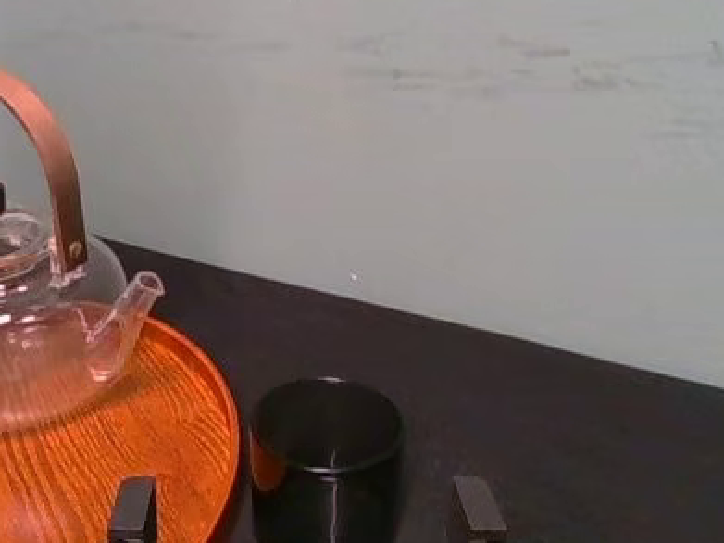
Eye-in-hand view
Camera distance of the spot at column 336, row 542?
~29.8 centimetres
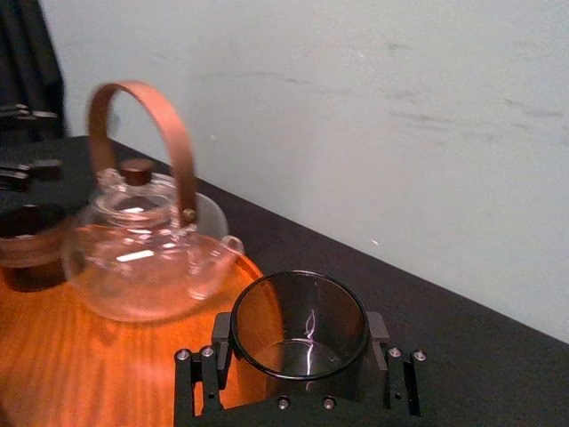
Camera distance of the spot at column 276, row 291?
~19.2 centimetres
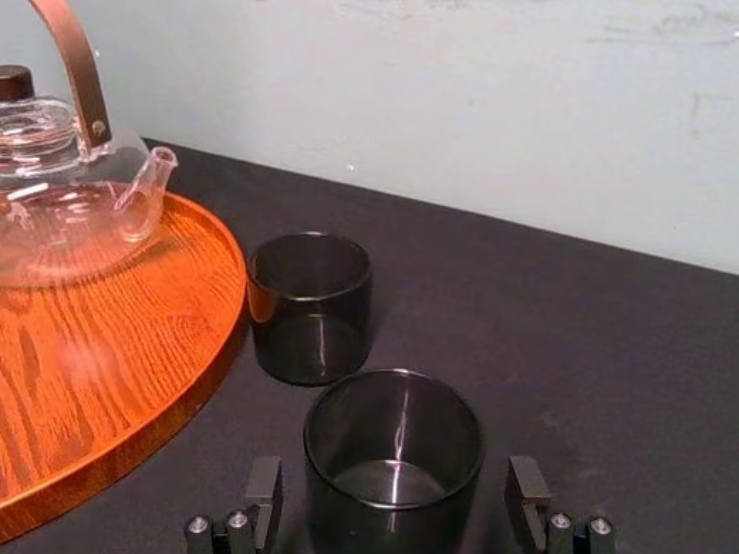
Camera distance of the spot at column 330, row 189?
~50.7 centimetres
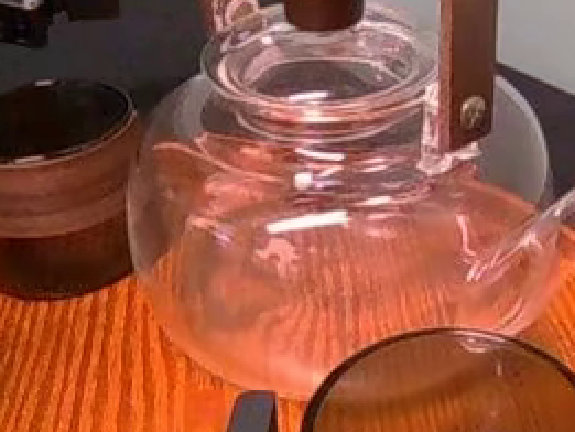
Camera distance of the spot at column 170, row 375?
~30.3 centimetres
